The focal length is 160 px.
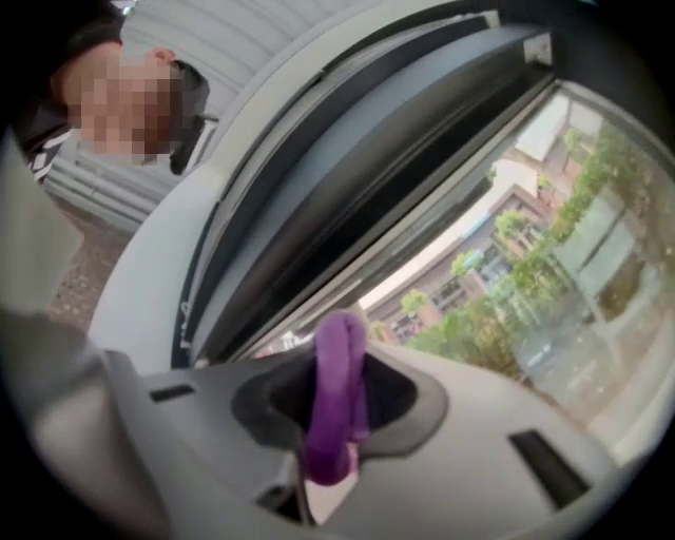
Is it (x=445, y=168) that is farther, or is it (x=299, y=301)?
(x=299, y=301)

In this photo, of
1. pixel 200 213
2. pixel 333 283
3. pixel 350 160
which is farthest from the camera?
pixel 200 213

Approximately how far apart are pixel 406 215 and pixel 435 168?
0.040m

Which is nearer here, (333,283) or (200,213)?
(333,283)

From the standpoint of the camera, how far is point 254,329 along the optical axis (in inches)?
7.03

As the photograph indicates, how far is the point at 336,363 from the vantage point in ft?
0.267

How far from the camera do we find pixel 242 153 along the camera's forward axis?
676mm

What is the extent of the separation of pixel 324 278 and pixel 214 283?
5.92 inches

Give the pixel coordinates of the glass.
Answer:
[550,284]

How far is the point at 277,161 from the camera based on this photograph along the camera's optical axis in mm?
114

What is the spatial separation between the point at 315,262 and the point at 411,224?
84 mm

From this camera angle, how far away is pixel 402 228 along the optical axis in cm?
11.9

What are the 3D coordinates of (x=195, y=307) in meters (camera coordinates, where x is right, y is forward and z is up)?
(-0.230, 0.196, -0.065)

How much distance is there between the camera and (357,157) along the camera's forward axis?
3.08 inches

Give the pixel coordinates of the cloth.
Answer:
(340,390)

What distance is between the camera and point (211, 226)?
55.3 centimetres

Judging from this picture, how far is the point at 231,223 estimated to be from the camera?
0.139 meters

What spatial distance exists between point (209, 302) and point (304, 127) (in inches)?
9.06

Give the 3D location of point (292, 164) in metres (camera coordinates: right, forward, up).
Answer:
(-0.039, 0.115, 0.085)
